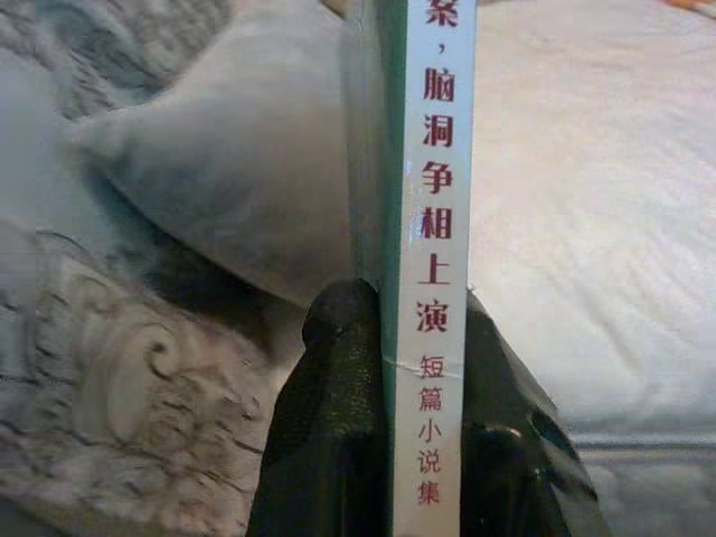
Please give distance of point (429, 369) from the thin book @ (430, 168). About 27 millimeters.
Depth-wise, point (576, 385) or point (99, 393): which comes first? Point (99, 393).
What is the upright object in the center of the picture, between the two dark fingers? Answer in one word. Book
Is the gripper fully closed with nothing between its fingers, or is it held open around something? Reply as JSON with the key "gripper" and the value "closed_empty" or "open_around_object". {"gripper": "open_around_object"}
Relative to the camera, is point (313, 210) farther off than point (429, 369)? Yep.
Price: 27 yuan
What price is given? 27 yuan
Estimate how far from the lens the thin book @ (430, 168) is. About 63 millimeters.
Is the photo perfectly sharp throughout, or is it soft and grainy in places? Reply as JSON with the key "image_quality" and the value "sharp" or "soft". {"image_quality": "soft"}
